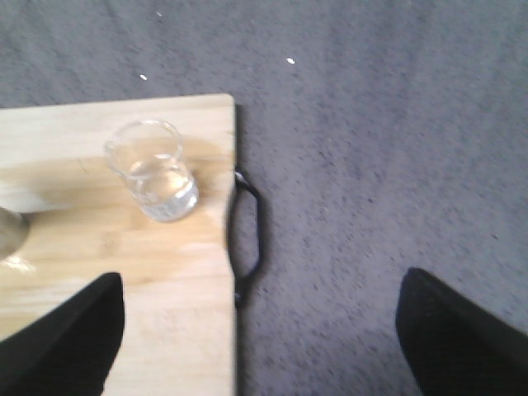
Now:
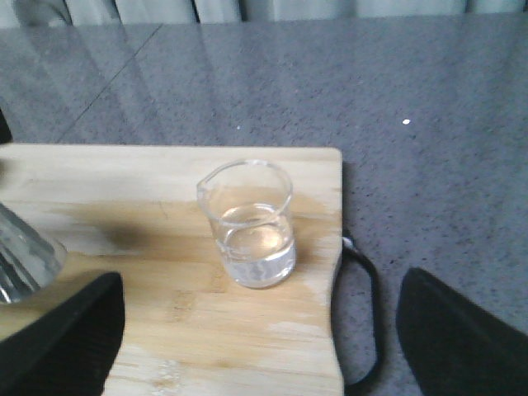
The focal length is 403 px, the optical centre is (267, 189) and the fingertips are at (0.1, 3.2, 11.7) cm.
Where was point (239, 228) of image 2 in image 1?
[144, 177]
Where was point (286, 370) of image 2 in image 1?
[193, 276]
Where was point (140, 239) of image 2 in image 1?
[67, 194]
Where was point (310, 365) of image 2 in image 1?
[210, 270]
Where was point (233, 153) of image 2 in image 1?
[138, 105]
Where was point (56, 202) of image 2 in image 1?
out of view
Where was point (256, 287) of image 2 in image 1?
[167, 221]
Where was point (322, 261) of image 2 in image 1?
[219, 194]
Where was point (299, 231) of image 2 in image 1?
[200, 171]
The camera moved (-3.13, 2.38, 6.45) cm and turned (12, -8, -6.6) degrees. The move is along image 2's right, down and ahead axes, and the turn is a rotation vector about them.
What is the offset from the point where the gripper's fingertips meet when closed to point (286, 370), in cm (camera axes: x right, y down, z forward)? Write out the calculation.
Match in image 1: (193, 276)
Lens distortion: small
Without the rotation = (193, 276) rotated by (-12, 8, 6.6) degrees = (232, 361)
Disparity in x = 232 - 286 = -54 px
Pixels from centre = 232 - 267 = -35 px
Depth = (focal length * move right - pixels from centre * move ahead) / disparity = (403 * (-3.13) - (-35) * 6.45) / (-54) = (-1261.39 - (-225.75)) / (-54) = -1035.64 / (-54) = 19.2 cm
Right of the camera = (x - centre x) * depth / focal length = (286 - 267) * 19.2 / 403 = 0.9 cm
Down from the camera = (y - centre y) * depth / focal length = (370 - 189) * 19.2 / 403 = 8.6 cm
Offset = (right, down, depth) - fingertips = (0.9, 8.6, 19.2) - (0.1, 3.2, 11.7) = (0.8, 5.4, 7.5) cm
Is that point where the fingertips would close? no
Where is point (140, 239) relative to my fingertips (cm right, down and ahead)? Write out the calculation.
Match in image 1: (67, 194)
Lens distortion: small
Without the rotation = (67, 194) rotated by (-12, 8, 6.6) degrees = (126, 258)
Disparity in y = 258 - 239 = 19 px
Pixels from centre = 258 - 189 = 69 px
Depth = (focal length * move down - pixels from centre * move ahead) / disparity = (403 * 2.38 - 69 * 6.45) / 19 = (959.14 - 445.05) / 19 = 514.09 / 19 = 27.1 cm
Right of the camera = (x - centre x) * depth / focal length = (140 - 267) * 27.1 / 403 = -8.5 cm
Down from the camera = (y - centre y) * depth / focal length = (239 - 189) * 27.1 / 403 = 3.4 cm
Offset = (right, down, depth) - fingertips = (-8.5, 3.4, 27.1) - (0.1, 3.2, 11.7) = (-8.6, 0.2, 15.4) cm
Is that point where the fingertips would close? no
